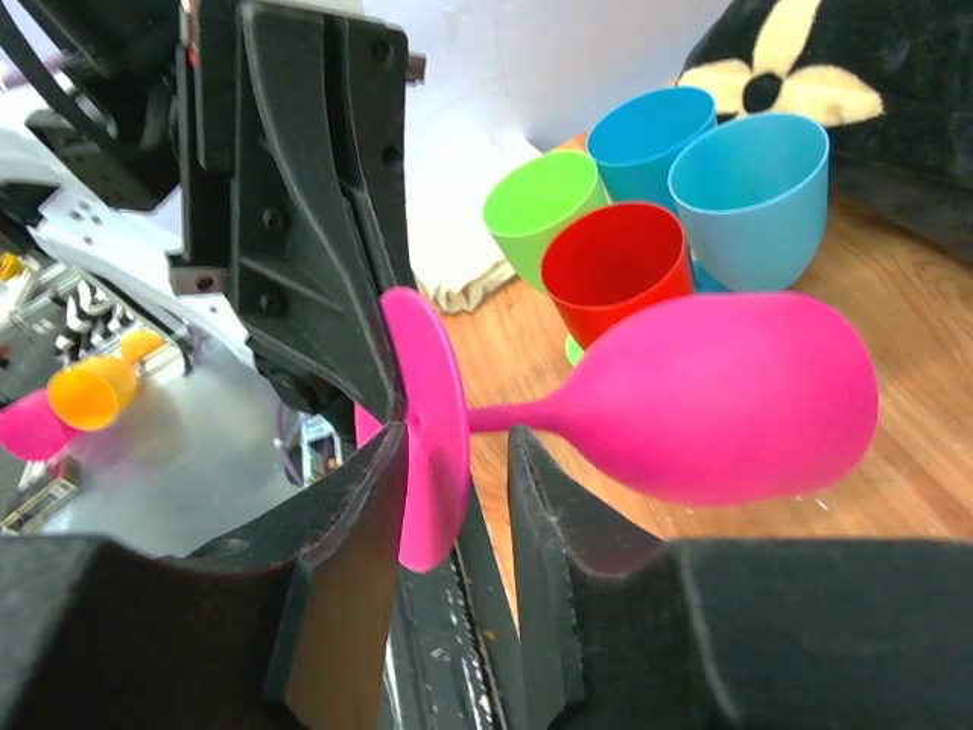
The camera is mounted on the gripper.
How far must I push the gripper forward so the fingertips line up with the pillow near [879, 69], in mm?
approximately 276 millimetres
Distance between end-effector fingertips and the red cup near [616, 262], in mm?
approximately 258 millimetres
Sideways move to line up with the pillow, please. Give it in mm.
243 millimetres right
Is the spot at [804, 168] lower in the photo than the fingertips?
no
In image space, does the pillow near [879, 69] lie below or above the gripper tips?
above
